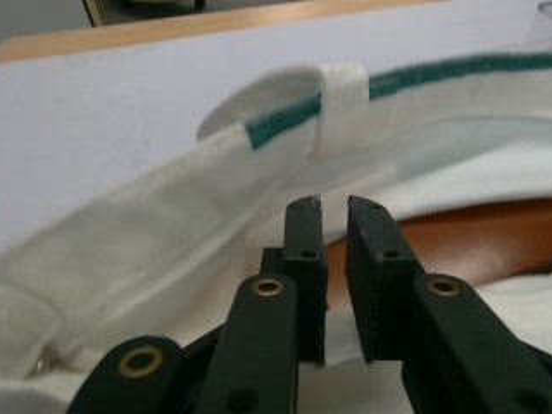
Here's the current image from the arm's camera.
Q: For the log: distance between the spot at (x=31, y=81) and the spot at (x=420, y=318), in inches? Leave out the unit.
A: 16.2
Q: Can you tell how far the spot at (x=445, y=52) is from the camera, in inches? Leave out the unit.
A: 16.1
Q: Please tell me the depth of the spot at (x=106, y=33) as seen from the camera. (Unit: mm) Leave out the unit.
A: 447
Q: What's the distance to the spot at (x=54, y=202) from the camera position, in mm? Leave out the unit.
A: 270
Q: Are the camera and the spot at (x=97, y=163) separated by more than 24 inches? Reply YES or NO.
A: NO
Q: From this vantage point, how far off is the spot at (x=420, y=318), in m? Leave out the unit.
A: 0.066
